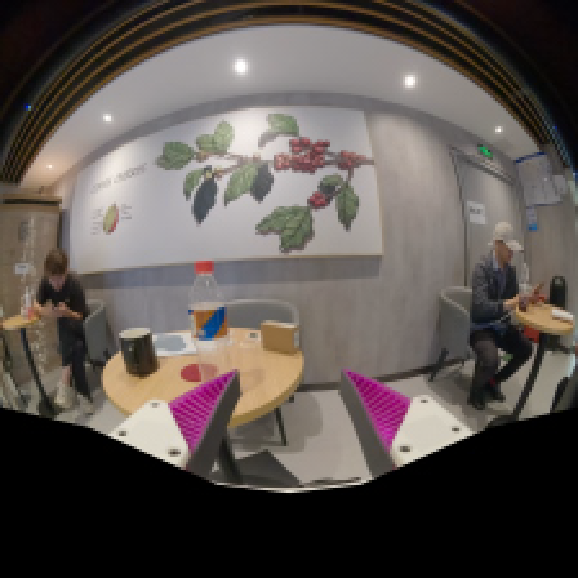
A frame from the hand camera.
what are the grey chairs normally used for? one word Sitting
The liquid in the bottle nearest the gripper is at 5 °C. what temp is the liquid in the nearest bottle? The liquid in the nearest bottle is at 5 °C.
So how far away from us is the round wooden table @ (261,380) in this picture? 0.4m
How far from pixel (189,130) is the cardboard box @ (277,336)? 1.8m
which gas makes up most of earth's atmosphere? Nitrogen makes up most of Earth's atmosphere.
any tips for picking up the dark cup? Keep it upright, grip gently
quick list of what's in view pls There's a bottle with a red cap, a dark cup, a small brown box, round tables, grey chairs, two seated people and a large plant picture on the wall.
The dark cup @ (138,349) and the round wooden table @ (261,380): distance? 0.3m
